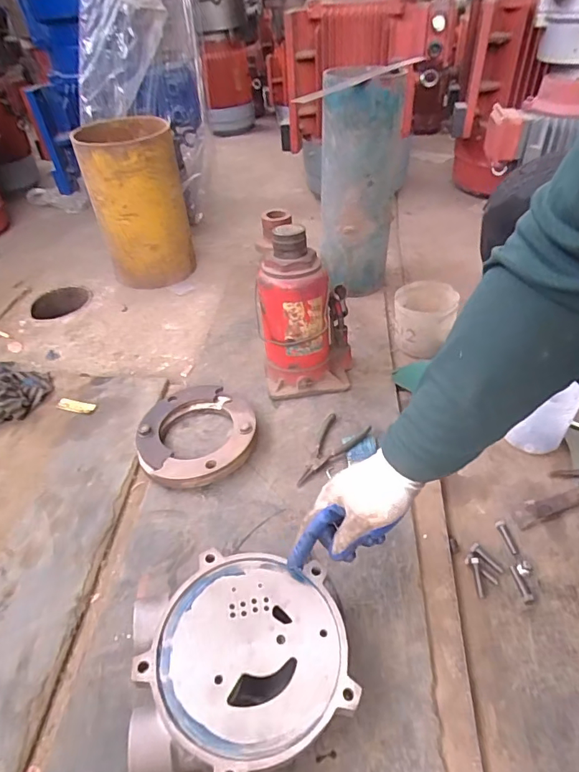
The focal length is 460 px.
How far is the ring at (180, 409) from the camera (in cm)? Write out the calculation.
Edge pixels: (135, 434), (256, 434)
True size parallel to the image plane ≈ 19.9 cm
Size in pixels = 256 - 135 = 121 px
Distance from the camera = focal length × true size / size in pixels = 460 × 19.9 / 121 = 75.7 cm
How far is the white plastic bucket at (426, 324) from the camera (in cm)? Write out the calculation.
Edge pixels: (426, 280), (426, 359)
True size parallel to the image plane ≈ 15.8 cm
Size in pixels = 359 - 280 = 79 px
Distance from the camera = focal length × true size / size in pixels = 460 × 15.8 / 79 = 92.0 cm
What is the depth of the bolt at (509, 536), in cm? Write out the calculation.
Edge pixels: (498, 521), (517, 555)
True size parallel to the image plane ≈ 5.3 cm
Size in pixels = √((517 - 498)² + (555 - 521)²) = 39 px
Distance from the camera = focal length × true size / size in pixels = 460 × 5.3 / 39 = 62.5 cm
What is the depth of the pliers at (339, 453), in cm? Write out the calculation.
Edge pixels: (334, 413), (300, 487)
True size parallel to the image plane ≈ 12.7 cm
Size in pixels = √((334 - 300)² + (487 - 413)²) = 81 px
Distance from the camera = focal length × true size / size in pixels = 460 × 12.7 / 81 = 72.1 cm
